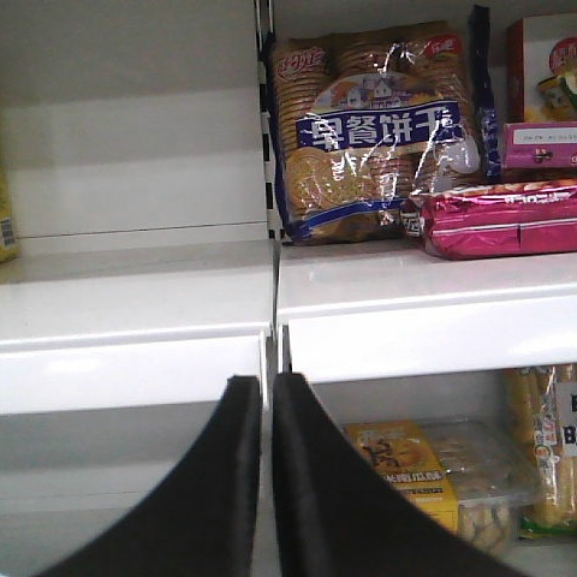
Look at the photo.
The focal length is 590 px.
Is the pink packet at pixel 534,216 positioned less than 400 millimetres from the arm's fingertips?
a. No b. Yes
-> b
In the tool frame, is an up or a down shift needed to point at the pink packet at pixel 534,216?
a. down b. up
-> a
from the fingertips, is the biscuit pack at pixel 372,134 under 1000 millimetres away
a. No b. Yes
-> b
